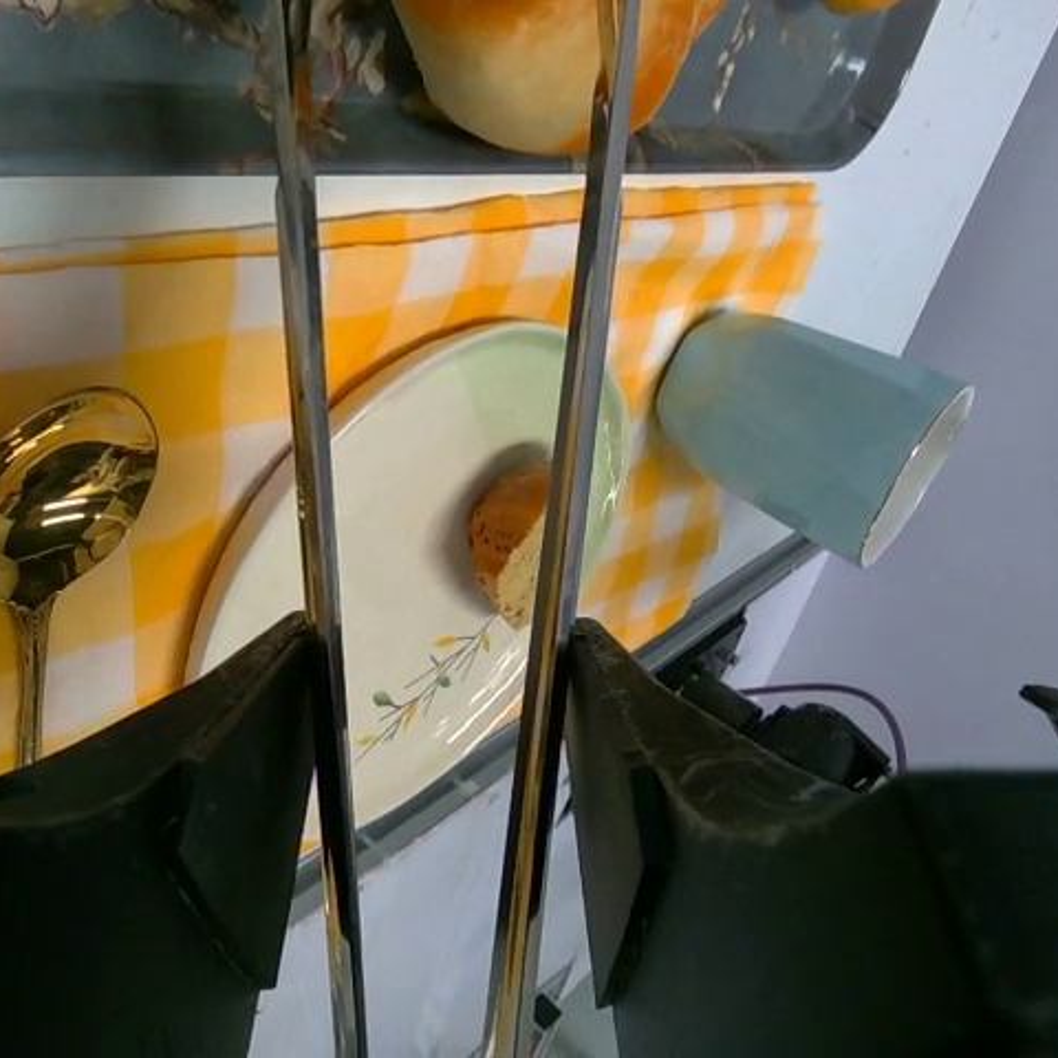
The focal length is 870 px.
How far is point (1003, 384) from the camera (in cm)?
69.8
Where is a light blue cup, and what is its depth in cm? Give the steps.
Location: (829, 430)
Edges: (761, 505), (843, 340)
Apparent size = sqrt((843 - 761)**2 + (505 - 340)**2) = 184 px
Physical size ~ 7.4 cm
Distance from the camera = focal length * physical size / apparent size = 870 * 7.4 / 184 = 35.0 cm
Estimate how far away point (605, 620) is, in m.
0.457
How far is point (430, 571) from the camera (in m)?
0.310
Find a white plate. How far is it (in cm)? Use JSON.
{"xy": [457, 413], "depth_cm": 27.4}
